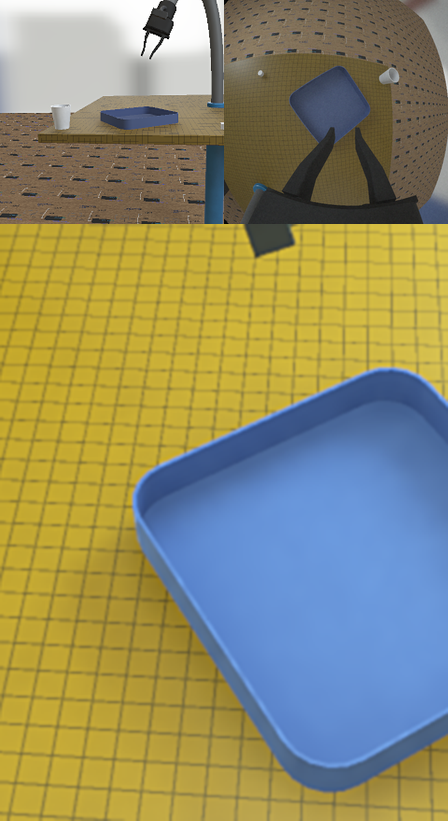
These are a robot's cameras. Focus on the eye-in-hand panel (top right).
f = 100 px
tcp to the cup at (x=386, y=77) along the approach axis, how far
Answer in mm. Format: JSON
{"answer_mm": 307}
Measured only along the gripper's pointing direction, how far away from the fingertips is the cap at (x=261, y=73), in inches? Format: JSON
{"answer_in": 6.2}
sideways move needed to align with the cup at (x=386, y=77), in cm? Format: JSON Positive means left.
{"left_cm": -15.7}
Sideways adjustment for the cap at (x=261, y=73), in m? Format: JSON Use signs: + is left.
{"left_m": 0.315}
